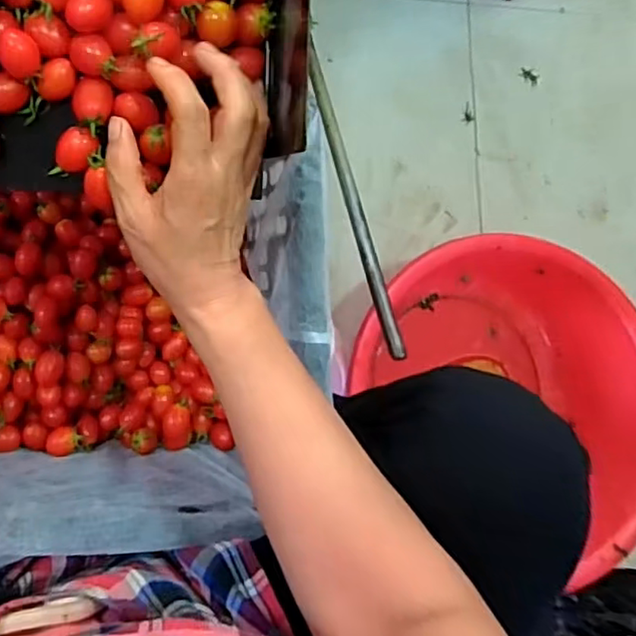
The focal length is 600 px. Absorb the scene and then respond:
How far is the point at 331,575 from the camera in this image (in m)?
0.339

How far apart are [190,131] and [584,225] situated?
71.0 cm

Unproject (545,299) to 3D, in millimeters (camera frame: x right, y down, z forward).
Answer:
(254, -36, 804)

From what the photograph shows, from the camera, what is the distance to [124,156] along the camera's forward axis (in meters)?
0.305

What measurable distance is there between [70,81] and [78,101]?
1.3 centimetres

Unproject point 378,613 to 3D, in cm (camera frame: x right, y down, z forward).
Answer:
(2.1, 13.1, 33.7)

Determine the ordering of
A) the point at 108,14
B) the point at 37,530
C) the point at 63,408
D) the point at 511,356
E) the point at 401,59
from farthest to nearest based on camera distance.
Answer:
the point at 511,356 → the point at 401,59 → the point at 63,408 → the point at 37,530 → the point at 108,14

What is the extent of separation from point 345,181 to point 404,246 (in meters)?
0.480

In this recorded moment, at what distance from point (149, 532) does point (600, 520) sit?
551 mm

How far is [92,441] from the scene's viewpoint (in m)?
0.565

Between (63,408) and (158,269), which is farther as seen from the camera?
(63,408)

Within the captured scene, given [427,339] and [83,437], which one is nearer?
[83,437]

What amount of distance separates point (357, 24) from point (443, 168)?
21.5 cm

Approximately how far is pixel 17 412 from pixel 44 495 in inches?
4.96

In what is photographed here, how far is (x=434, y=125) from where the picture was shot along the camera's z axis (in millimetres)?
790

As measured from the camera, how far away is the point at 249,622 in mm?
421

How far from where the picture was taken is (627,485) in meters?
0.807

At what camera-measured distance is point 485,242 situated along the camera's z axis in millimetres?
715

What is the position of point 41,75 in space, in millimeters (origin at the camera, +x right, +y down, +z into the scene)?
(-153, -134, 291)

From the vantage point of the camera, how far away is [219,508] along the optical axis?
47.6 centimetres

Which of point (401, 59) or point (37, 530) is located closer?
point (37, 530)

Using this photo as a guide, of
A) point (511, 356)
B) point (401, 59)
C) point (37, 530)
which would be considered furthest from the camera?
point (511, 356)

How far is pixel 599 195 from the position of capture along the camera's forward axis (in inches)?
34.48
